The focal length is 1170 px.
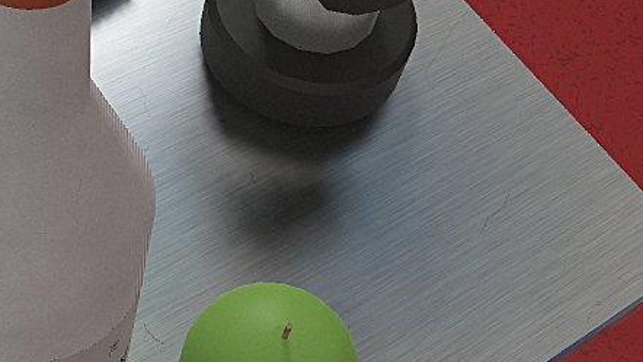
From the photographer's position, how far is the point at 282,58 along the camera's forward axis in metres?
0.578

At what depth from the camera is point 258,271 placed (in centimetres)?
55.0

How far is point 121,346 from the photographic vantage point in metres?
0.380

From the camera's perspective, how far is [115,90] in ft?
1.930

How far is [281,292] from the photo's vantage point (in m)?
0.474

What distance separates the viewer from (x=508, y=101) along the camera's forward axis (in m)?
0.641

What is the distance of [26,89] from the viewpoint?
0.268 meters

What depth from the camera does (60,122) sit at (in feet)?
0.929

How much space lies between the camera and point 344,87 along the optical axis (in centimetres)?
57.8
